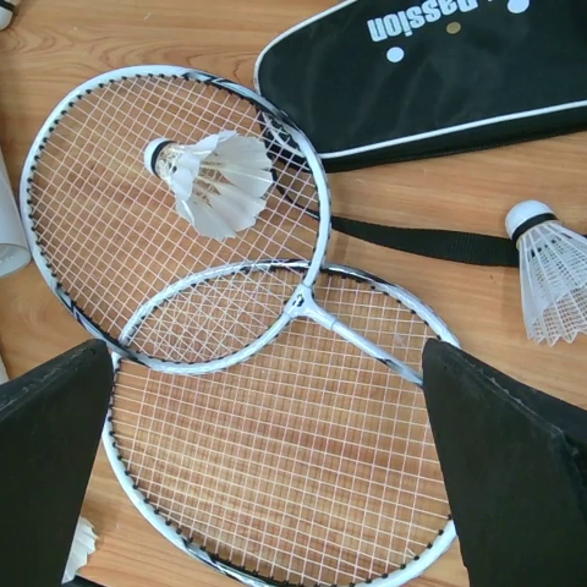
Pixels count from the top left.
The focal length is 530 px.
Query: Judged from the camera's view, is the sentence 'the white shuttlecock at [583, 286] is not on the gripper's right' false or true?
Result: false
Query: Measuring the gap starting at the gripper and ending at the white shuttlecock, which direction would the ruler point, from the camera's view, left or right?
Result: right
